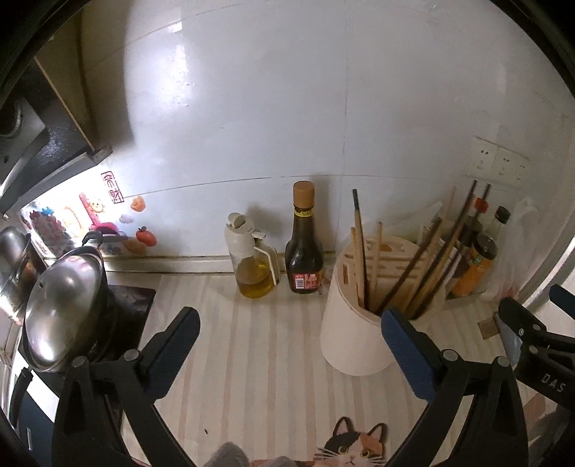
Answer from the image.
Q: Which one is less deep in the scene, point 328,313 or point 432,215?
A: Point 328,313 is the nearer one.
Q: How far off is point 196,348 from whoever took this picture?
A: Around 37 centimetres.
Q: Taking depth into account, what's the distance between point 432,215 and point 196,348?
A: 52 centimetres
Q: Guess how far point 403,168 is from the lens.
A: Depth: 33 centimetres.
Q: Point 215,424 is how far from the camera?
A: About 26 centimetres.
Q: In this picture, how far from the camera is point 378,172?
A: It's about 34 centimetres away.
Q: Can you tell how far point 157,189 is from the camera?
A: The camera is 36 centimetres from point 157,189.
